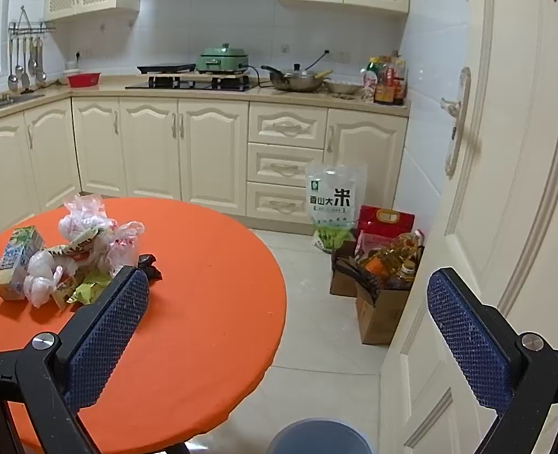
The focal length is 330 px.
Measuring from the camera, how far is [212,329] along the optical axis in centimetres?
42.1

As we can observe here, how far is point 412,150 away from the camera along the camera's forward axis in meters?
1.51

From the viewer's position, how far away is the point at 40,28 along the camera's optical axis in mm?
1894

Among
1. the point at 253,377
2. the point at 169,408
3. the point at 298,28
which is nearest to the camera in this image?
the point at 169,408

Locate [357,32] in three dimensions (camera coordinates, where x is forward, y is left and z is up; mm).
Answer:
(1924, -532, 1286)

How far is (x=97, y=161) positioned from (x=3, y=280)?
6.576 feet

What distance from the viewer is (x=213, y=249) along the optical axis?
0.59 metres

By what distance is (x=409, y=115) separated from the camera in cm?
159.1

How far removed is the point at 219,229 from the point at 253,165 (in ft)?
4.22

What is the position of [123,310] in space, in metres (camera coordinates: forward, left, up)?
(0.096, 0.049, -0.028)

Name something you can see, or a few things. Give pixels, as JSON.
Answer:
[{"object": "small dark scrap", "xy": [149, 263]}]

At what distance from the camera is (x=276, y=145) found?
1804 millimetres

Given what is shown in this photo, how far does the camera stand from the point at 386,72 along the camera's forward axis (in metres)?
1.59

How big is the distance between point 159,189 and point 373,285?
149.5cm

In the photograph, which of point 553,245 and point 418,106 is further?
point 418,106

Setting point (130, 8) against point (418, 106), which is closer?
point (418, 106)

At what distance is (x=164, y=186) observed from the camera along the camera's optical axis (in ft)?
6.76

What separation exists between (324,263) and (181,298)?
1410 mm
